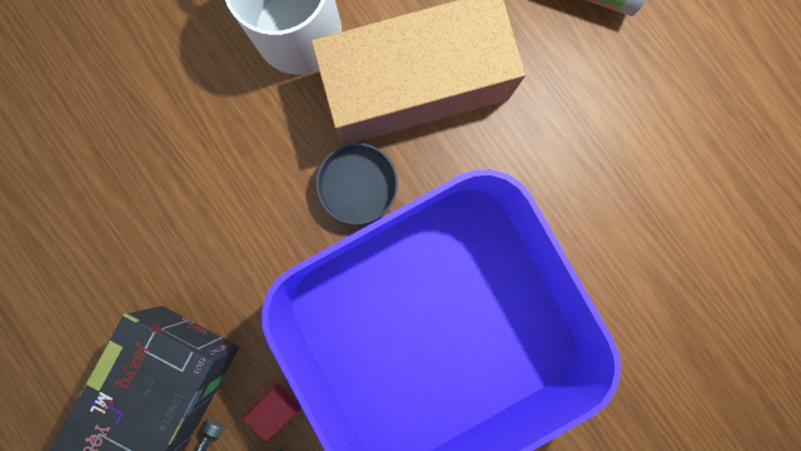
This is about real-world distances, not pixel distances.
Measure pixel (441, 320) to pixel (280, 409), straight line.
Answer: 16 cm
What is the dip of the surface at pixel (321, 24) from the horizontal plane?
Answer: 90 deg
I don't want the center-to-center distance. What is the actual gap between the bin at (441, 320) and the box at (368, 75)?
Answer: 7 cm
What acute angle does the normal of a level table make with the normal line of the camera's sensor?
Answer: 3 deg
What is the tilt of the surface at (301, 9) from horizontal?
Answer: 0 deg
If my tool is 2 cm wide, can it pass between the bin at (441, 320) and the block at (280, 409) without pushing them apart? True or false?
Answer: true
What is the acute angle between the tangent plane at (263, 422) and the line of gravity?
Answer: 90 deg
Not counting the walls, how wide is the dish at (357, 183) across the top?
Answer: 7 cm
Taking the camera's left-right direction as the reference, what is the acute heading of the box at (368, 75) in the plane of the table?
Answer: 16 deg
